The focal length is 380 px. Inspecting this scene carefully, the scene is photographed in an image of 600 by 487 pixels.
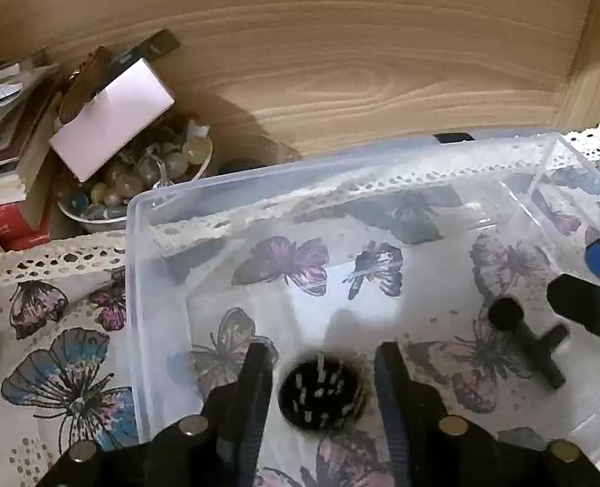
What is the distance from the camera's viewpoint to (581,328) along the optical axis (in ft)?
0.609

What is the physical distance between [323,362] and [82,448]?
126mm

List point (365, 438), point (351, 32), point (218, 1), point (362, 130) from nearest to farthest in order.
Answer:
1. point (365, 438)
2. point (218, 1)
3. point (351, 32)
4. point (362, 130)

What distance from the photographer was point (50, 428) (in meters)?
0.140

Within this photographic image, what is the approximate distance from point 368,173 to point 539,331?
0.448 ft

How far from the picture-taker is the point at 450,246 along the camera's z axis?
9.13 inches

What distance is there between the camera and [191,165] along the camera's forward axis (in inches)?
8.67

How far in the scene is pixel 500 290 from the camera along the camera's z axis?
0.680 feet

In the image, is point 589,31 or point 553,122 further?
point 553,122

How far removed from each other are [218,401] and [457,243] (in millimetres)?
196

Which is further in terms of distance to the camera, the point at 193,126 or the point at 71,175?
the point at 193,126

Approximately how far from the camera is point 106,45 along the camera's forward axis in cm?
21.0

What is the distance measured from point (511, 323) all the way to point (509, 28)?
0.286 m

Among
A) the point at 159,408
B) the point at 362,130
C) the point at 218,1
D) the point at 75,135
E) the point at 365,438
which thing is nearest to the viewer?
the point at 159,408

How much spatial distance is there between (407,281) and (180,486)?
17.9 centimetres

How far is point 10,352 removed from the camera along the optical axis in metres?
0.167

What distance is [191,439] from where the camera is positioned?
0.071 m

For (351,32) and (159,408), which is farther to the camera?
(351,32)

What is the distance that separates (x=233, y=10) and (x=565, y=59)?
1.199ft

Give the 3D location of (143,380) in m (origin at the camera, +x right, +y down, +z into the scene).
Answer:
(-0.045, 0.039, 0.097)

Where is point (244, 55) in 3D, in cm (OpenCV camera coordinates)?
(-4.2, -13.8, 25.1)

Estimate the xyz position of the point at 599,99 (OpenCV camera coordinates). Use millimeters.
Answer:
(330, -168, 303)

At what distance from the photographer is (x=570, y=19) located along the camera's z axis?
0.279m
